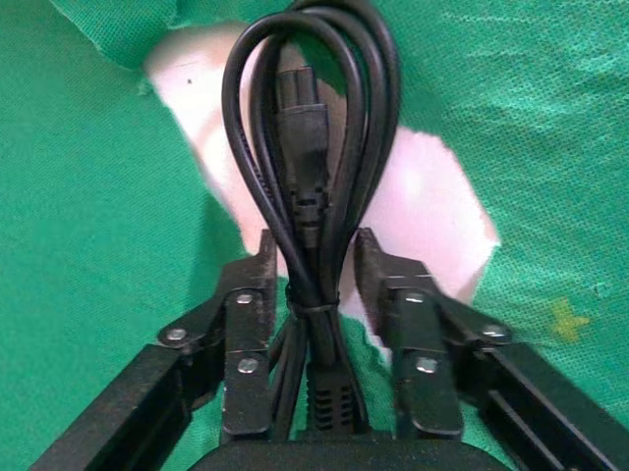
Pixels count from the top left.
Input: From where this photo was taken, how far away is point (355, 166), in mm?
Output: 140 mm
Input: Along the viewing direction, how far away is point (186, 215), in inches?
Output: 7.5 in
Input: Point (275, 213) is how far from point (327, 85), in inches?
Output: 1.9 in
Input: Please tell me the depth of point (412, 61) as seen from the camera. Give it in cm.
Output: 14.6 cm
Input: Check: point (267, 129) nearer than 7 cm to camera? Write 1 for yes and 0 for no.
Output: 0
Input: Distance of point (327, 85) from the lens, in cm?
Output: 15.1 cm
